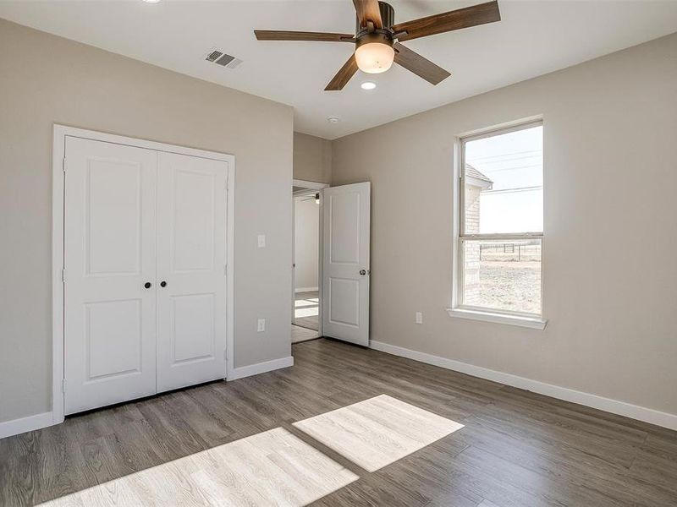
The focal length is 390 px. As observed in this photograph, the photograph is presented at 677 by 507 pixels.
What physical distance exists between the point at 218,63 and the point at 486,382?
3625 millimetres

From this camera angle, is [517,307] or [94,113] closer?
[94,113]

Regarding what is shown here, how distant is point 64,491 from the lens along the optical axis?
207 cm

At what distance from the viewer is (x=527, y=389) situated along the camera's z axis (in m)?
3.40

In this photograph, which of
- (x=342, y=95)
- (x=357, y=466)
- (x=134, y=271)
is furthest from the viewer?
(x=342, y=95)

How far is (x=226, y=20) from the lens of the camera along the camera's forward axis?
264cm

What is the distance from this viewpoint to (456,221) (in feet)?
13.2

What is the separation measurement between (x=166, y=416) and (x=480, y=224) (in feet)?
10.5

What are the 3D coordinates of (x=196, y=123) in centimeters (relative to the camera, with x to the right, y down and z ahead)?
(-125, -115, 355)

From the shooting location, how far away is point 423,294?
14.1 ft

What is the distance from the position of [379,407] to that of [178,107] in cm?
302

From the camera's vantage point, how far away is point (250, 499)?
6.50 feet

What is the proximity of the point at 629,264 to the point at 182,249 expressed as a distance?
358 cm

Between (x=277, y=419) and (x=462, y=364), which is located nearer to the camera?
(x=277, y=419)

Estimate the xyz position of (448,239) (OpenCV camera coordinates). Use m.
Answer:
(1.14, -0.14, 4.05)

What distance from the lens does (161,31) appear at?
2797 mm

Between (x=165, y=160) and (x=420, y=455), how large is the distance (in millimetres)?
2961

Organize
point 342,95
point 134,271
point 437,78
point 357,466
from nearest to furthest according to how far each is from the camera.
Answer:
point 357,466, point 437,78, point 134,271, point 342,95

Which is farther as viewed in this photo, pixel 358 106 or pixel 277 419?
pixel 358 106

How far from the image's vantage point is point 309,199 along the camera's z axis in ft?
34.1

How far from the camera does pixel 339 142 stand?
17.6 ft

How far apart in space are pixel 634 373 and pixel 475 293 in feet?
4.76

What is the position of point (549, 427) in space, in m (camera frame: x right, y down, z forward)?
(1.46, 1.21, 2.67)
